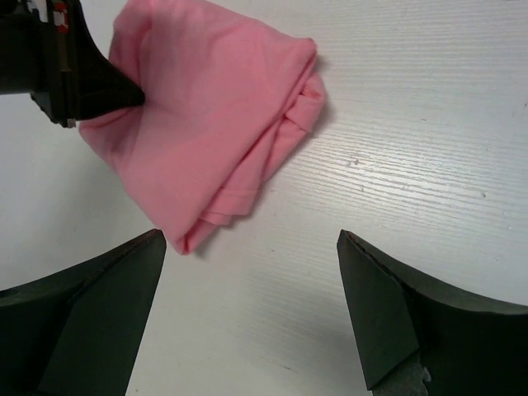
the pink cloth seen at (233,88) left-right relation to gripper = left
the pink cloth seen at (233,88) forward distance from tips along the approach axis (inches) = 7.0
